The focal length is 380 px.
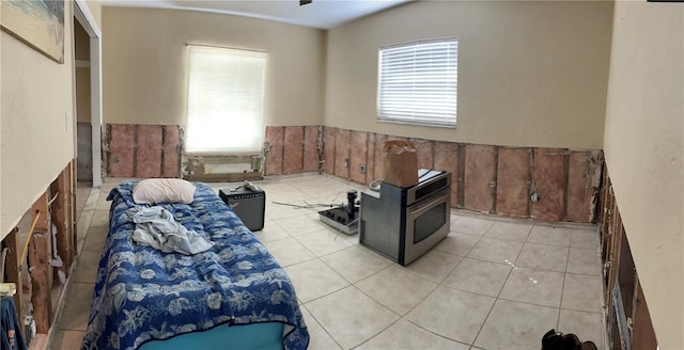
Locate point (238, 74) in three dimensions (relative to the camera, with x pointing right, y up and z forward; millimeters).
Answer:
(-1637, 1603, 5984)

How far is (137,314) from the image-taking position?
1.71 metres

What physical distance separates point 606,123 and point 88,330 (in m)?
4.36

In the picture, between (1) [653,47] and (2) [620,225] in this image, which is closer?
(1) [653,47]

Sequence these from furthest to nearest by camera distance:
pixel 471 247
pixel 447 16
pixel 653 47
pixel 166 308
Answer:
pixel 447 16, pixel 471 247, pixel 166 308, pixel 653 47

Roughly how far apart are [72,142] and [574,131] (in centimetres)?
457

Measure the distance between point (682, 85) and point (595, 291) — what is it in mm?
2259

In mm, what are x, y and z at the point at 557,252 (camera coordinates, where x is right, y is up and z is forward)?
(1944, -699, 3402)

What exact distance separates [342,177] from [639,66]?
5.02 metres

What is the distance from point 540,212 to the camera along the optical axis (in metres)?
4.20

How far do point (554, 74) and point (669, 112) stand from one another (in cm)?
332

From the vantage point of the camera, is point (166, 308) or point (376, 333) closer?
point (166, 308)

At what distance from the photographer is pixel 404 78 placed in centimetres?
523

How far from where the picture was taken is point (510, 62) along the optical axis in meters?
4.19

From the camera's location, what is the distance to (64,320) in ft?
7.40

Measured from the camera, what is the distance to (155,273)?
2.04 meters

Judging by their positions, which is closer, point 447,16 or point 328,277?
point 328,277

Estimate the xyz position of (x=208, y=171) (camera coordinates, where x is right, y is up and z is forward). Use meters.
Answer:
(-2.11, 0.06, 5.98)

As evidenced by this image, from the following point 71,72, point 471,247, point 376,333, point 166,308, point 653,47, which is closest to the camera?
point 653,47

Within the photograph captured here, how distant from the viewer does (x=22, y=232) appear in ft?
6.26

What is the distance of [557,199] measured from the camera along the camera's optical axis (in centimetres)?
411

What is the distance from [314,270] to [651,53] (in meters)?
2.47

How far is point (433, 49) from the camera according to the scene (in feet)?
15.9
